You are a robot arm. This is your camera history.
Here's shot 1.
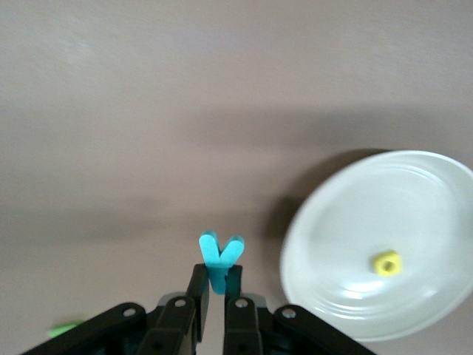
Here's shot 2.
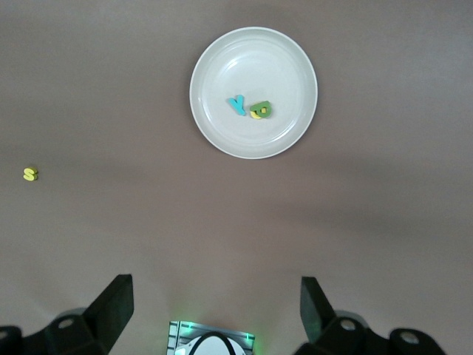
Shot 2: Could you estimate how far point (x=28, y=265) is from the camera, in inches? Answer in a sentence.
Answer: The range from the camera to point (x=28, y=265) is 24.2 inches.
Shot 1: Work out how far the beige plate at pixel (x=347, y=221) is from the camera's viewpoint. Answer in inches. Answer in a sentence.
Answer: Judging by eye, the beige plate at pixel (x=347, y=221) is 10.4 inches from the camera.
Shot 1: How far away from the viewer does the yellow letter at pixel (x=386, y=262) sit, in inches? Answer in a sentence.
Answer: The z-distance from the camera to the yellow letter at pixel (x=386, y=262) is 11.0 inches.
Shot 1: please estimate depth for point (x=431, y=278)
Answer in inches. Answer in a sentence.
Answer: The distance from the camera to point (x=431, y=278) is 11.3 inches.
